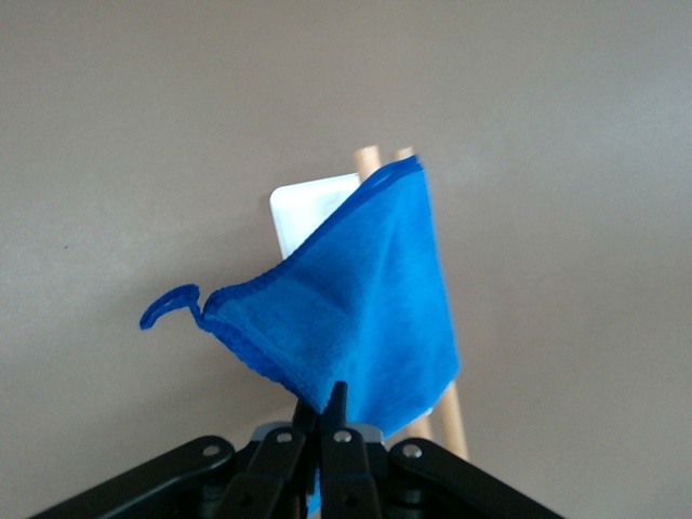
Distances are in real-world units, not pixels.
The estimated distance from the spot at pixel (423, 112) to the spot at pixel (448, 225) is 4.5 inches.
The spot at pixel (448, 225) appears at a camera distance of 16.8 inches.
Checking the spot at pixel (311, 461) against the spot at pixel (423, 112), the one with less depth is the spot at pixel (311, 461).
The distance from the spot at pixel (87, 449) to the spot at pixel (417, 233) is 11.6 inches.
